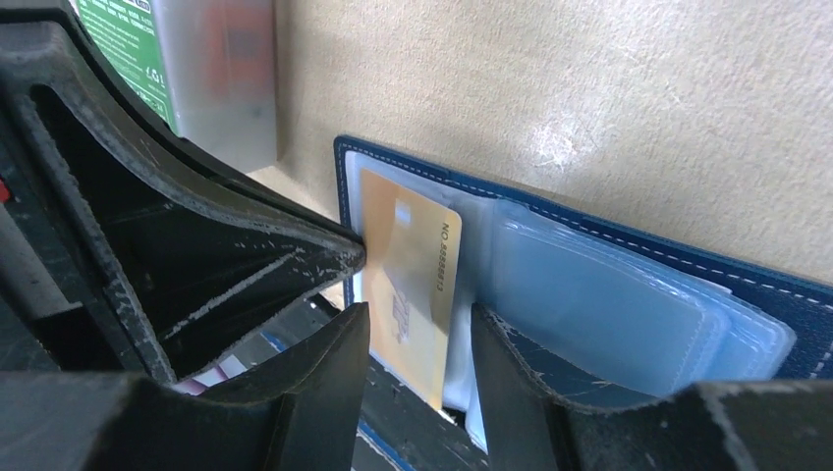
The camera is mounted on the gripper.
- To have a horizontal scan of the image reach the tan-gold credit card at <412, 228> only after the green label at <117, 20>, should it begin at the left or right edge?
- left
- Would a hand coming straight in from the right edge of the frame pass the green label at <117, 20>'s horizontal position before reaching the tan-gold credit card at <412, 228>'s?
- no
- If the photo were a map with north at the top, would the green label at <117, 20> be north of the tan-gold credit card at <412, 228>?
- yes
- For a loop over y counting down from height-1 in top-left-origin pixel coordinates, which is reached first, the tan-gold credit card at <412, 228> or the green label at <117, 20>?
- the tan-gold credit card
